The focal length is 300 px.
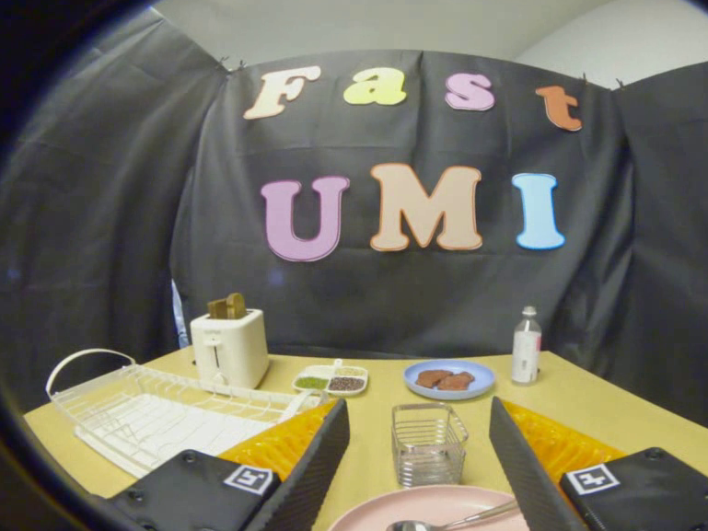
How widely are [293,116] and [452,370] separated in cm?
110.8

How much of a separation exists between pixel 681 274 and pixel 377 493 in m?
1.098

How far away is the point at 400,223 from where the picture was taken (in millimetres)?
946

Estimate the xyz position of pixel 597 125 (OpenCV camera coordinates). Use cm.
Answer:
(95.1, -73.3, 82.7)

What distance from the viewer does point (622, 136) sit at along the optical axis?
77.4 cm

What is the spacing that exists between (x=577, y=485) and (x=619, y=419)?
0.508 metres

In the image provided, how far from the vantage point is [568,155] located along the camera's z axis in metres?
0.862

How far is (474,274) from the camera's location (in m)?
0.909

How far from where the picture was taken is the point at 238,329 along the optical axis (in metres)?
0.551

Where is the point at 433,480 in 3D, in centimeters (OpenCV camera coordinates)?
(6.8, 26.6, 23.7)

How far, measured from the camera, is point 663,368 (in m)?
0.531

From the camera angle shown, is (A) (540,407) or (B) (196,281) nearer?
(A) (540,407)

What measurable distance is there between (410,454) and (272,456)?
0.227 metres

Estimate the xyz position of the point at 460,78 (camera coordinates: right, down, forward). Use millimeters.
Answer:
(355, -877, 931)

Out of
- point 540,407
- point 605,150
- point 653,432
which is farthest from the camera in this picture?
point 605,150

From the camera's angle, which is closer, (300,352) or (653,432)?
(653,432)

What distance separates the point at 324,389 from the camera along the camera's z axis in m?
0.562

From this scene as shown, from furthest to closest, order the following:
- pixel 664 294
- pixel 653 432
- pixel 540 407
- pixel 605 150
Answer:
pixel 605 150, pixel 664 294, pixel 540 407, pixel 653 432

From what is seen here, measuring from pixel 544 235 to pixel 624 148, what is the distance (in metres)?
0.649

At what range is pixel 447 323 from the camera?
3.017 feet

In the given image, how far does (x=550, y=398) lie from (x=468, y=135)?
0.966 m

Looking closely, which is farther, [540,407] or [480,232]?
[480,232]

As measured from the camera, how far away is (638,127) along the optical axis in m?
0.690
